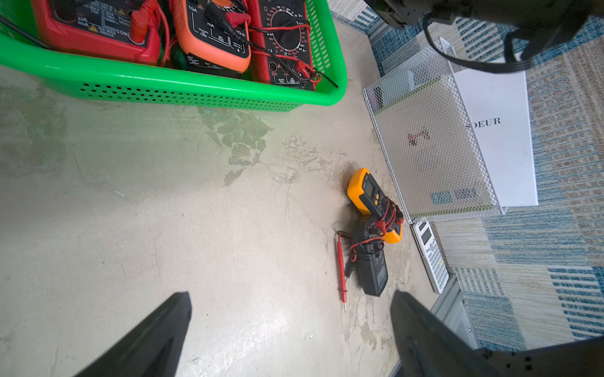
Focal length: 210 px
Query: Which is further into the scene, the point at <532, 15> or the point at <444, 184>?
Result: the point at <444, 184>
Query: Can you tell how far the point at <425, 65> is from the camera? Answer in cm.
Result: 43.2 centimetres
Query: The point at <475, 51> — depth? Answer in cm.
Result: 50.5 centimetres
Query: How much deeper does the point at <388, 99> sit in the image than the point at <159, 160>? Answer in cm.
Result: 26.4 centimetres
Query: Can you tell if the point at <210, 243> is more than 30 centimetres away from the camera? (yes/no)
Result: no
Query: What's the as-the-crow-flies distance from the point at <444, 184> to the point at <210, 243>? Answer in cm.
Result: 46.9 centimetres
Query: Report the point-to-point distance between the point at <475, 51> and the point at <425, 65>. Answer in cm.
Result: 19.6 centimetres
